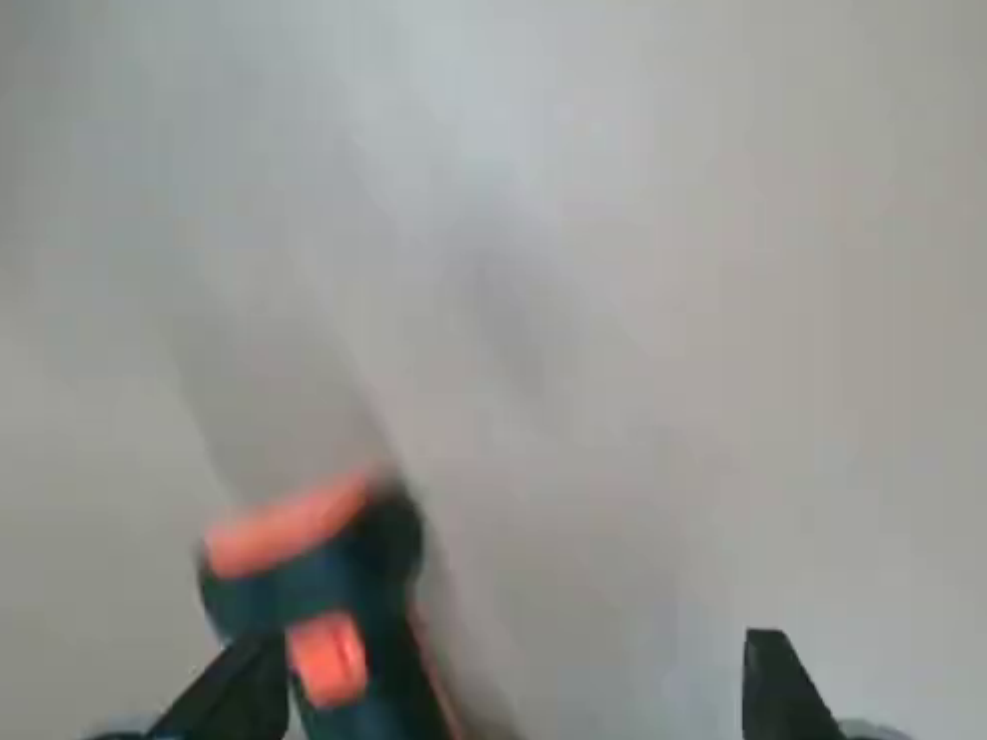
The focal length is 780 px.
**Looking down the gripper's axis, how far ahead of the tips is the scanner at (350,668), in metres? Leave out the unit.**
0.019

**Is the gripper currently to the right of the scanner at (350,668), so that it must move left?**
yes

